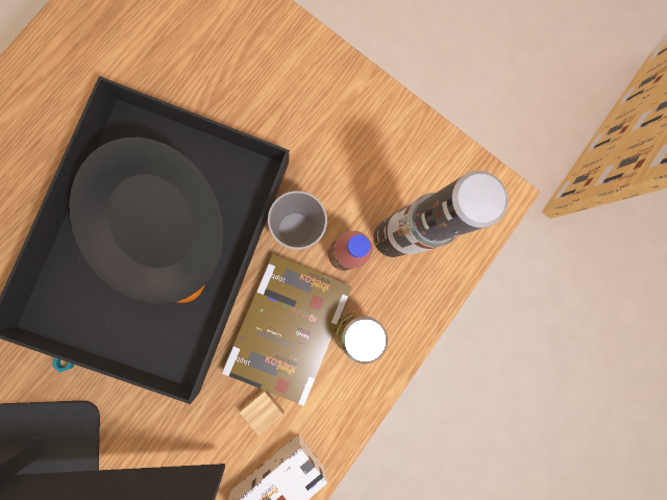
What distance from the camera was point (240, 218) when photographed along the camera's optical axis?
0.782 m

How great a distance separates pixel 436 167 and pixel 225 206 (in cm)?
36.5

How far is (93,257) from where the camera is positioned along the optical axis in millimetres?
701

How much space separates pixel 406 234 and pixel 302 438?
0.393 meters

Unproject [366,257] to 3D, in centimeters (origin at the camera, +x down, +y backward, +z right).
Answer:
(1.1, -67.4, 4.6)

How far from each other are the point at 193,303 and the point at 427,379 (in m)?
0.977

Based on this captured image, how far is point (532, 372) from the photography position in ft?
5.109

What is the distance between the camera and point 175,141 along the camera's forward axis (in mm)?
781

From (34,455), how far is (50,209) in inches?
14.27

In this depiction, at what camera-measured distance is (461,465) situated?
150.8 centimetres

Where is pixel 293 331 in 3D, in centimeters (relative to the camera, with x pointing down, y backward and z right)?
(12.8, -74.8, -6.3)

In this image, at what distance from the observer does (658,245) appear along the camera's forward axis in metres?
1.642

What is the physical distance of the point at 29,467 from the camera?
2.334 feet

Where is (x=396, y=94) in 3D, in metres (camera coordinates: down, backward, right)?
(-0.271, -0.831, 0.110)

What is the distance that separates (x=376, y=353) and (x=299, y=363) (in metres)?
0.141

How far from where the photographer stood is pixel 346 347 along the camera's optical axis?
0.664 metres

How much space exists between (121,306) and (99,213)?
15.6 centimetres

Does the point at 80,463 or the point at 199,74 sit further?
the point at 199,74

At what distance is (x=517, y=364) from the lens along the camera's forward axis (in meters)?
1.554
